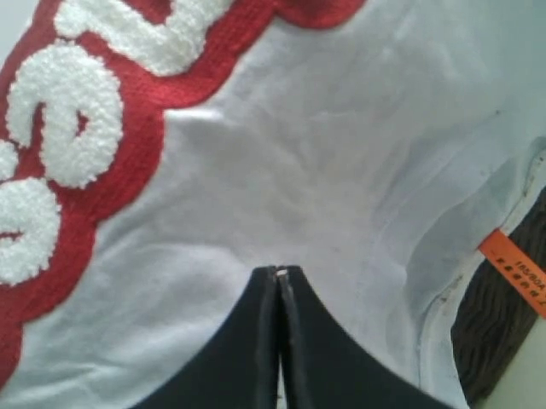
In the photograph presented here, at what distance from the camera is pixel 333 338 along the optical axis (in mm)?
79

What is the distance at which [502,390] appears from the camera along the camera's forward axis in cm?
32.7

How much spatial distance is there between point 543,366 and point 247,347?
1.090 feet

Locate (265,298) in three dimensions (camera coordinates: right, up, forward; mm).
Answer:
(-1, -26, 95)

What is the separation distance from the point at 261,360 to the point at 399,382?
0.023 metres

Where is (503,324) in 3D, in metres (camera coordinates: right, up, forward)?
(0.169, -0.101, 0.310)

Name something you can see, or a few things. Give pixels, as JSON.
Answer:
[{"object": "shirt", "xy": [325, 169]}]

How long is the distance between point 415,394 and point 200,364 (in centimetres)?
3.4

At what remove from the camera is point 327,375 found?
0.066m

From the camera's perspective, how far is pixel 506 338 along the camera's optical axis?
1.042 feet

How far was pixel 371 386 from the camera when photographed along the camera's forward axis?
0.063 metres

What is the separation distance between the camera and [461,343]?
0.961ft

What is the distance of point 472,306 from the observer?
0.282m

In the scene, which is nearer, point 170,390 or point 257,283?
point 170,390

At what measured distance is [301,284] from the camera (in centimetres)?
10.3

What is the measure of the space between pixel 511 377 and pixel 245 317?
328mm
